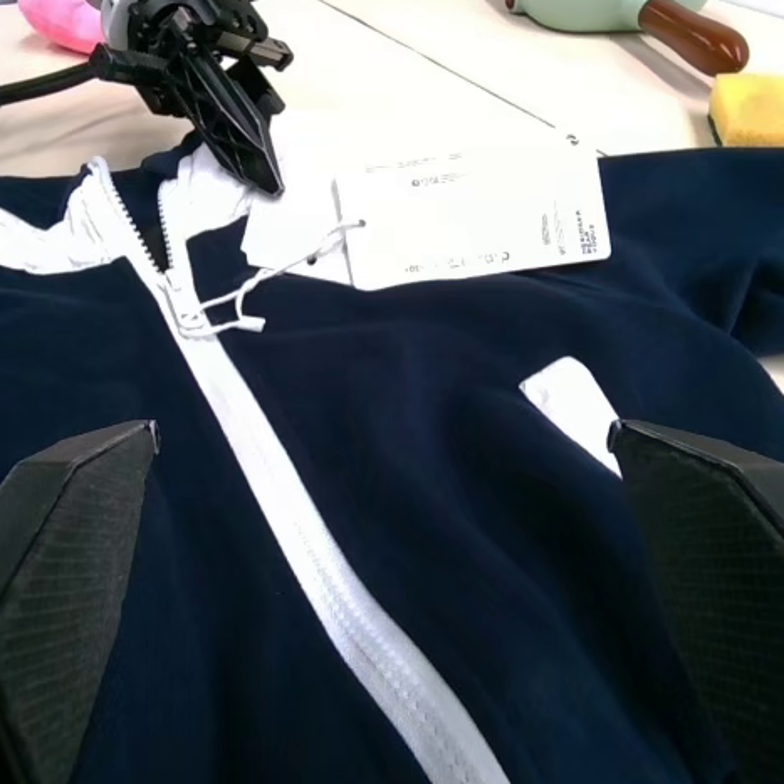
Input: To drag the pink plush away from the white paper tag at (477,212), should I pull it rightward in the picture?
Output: no
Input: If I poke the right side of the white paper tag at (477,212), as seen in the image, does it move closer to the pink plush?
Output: yes
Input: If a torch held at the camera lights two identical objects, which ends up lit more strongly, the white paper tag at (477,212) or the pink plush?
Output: the white paper tag
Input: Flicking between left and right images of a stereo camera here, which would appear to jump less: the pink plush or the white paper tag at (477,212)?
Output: the pink plush
